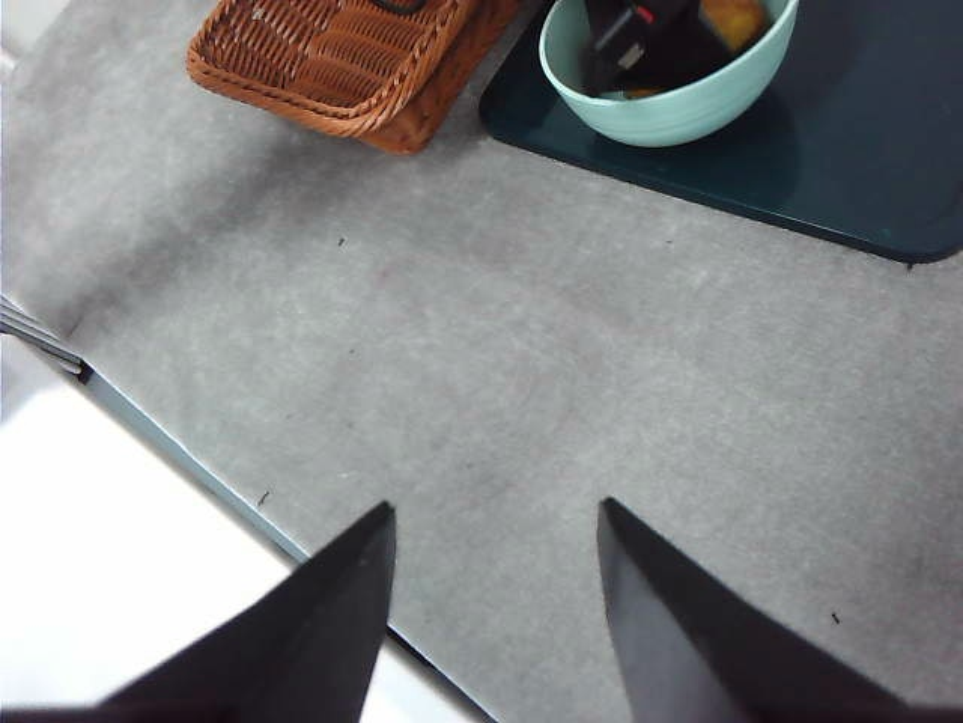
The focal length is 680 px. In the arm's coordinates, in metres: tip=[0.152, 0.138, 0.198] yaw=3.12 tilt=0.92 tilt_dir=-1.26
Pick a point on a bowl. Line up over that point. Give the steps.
Bowl: at (677, 106)
Going straight down, the gripper lands at: (670, 627)
Gap right in the picture ≈ 0.038 m
Gap up in the picture ≈ 0.195 m
Picture right, in the arm's axes = (cos(yaw), sin(yaw)) = (cos(3.12), sin(3.12)) = (-1.000, 0.022)
Picture up, in the arm's axes = (-sin(yaw), cos(yaw)) = (-0.022, -1.000)
Move = gap right · picture right + gap up · picture up = 0.038 · (-1.000, 0.022) + 0.195 · (-0.022, -1.000) = (-0.042, -0.194) m
New position = tip + move = (0.152, 0.138) + (-0.042, -0.194) = (0.110, -0.056) m
Length of the move = √((-0.042)² + (-0.194)²) = 0.198 m
Lined up before the move (within 0.02 m)? 0.198 ≥ 0.02, so no
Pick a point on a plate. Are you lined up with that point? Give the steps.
Plate: at (843, 167)
Going straight down, the gripper lands at: (670, 627)
Gap right in the picture ≈ 0.102 m
Gap up in the picture ≈ 0.194 m
Picture right, in the arm's axes = (cos(yaw), sin(yaw)) = (cos(3.12), sin(3.12)) = (-1.000, 0.022)
Picture up, in the arm's axes = (-sin(yaw), cos(yaw)) = (-0.022, -1.000)
Move = gap right · picture right + gap up · picture up = 0.102 · (-1.000, 0.022) + 0.194 · (-0.022, -1.000) = (-0.106, -0.192) m
New position = tip + move = (0.152, 0.138) + (-0.106, -0.192) = (0.046, -0.054) m
Length of the move = √((-0.106)² + (-0.192)²) = 0.219 m
Lined up (within 0.02 m)? 0.219 ≥ 0.02, so no
